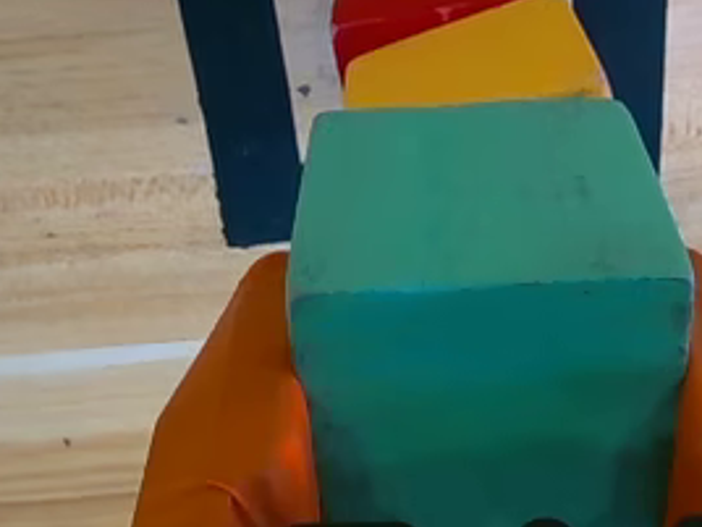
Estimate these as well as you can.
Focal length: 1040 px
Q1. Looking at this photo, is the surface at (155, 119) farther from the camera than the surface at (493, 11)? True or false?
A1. true

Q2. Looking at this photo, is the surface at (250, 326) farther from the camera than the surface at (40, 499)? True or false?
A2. false

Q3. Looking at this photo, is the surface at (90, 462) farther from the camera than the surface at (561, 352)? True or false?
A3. true

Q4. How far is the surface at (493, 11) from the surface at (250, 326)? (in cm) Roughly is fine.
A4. 7 centimeters

